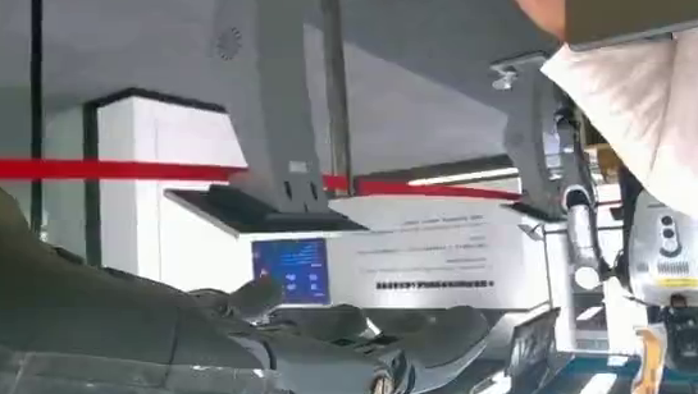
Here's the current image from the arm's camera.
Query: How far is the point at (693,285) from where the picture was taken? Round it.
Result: Along the camera's viewing axis, the point at (693,285) is 1.64 metres out.
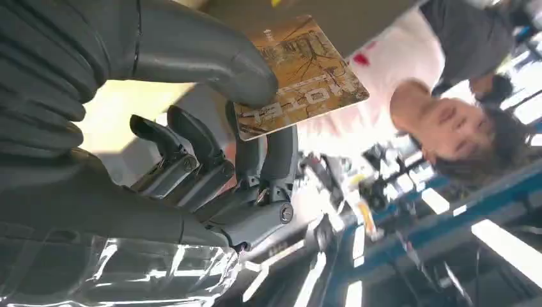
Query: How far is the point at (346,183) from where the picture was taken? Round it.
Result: Along the camera's viewing axis, the point at (346,183) is 1.95 metres out.
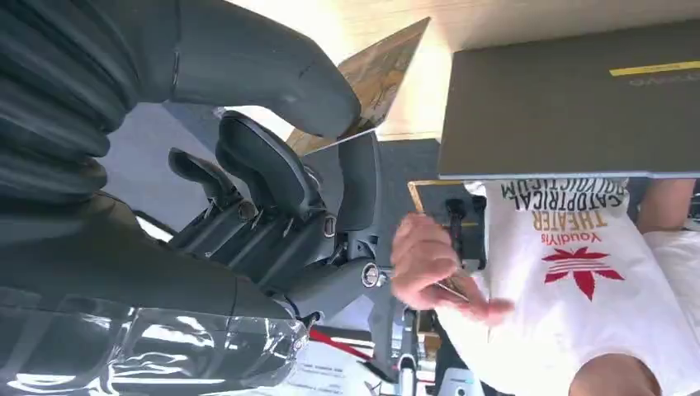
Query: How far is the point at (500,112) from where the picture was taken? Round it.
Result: Along the camera's viewing axis, the point at (500,112) is 0.32 metres out.
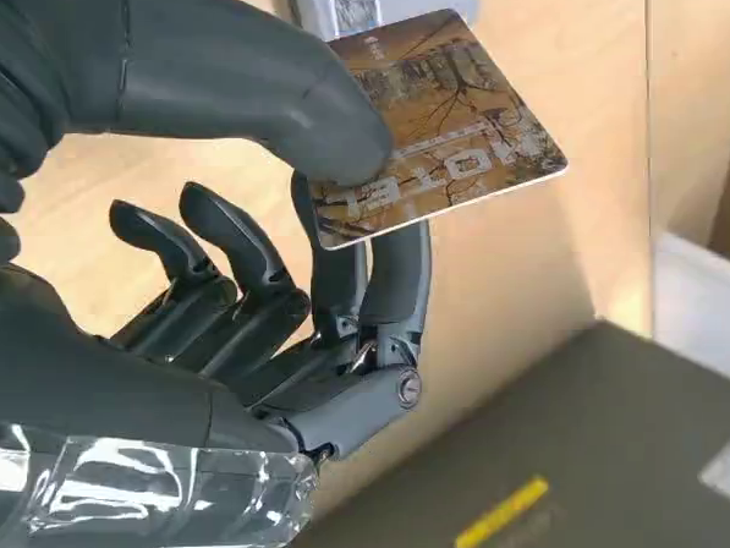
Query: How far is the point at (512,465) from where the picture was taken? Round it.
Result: Along the camera's viewing axis, the point at (512,465) is 0.39 metres out.
